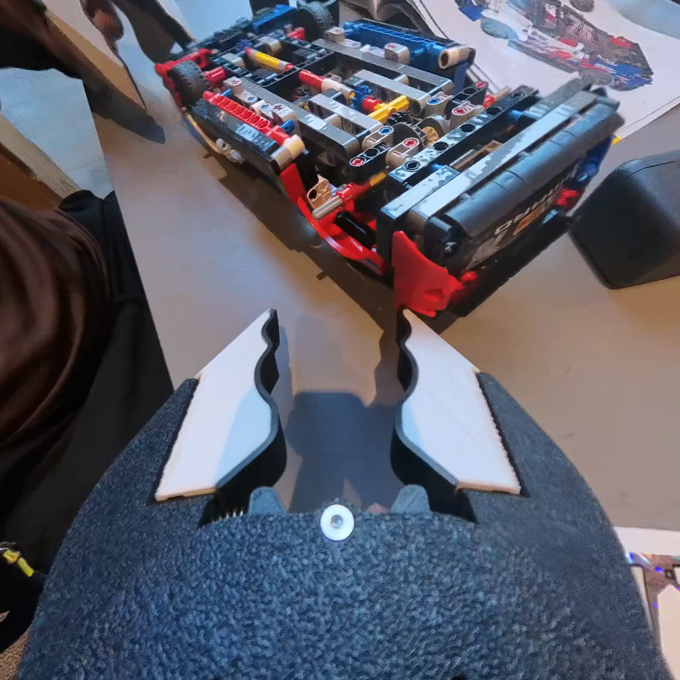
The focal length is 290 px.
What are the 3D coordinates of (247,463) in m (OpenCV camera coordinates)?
(-0.021, 0.028, 0.065)

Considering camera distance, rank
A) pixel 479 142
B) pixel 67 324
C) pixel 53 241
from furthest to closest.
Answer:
pixel 53 241
pixel 67 324
pixel 479 142

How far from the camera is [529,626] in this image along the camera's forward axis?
4.0 centimetres

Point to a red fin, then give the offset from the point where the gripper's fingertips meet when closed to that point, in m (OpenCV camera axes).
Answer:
[419,279], offset (0.032, -0.010, -0.038)

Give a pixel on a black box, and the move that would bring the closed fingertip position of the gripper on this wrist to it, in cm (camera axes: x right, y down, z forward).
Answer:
(633, 220), offset (16.1, -5.1, 0.4)

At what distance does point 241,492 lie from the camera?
0.065 metres

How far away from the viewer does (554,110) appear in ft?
0.386

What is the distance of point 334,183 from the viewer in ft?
0.517

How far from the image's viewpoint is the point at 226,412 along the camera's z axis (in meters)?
0.078

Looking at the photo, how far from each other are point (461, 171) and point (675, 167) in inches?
5.61

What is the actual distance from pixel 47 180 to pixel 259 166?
1090mm

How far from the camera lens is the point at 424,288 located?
11.7 centimetres

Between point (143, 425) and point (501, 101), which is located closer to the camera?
point (501, 101)

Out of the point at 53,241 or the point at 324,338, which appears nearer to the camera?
the point at 324,338

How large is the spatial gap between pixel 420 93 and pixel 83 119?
78.34 inches

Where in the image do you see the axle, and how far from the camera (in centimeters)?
[342,195], 13.5 centimeters

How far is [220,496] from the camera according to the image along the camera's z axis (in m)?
0.061

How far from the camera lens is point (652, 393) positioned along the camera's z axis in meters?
0.156

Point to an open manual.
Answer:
(551, 47)

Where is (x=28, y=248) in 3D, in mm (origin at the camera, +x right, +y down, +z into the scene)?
(-267, -78, 245)

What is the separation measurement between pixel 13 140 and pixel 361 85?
1.119 metres
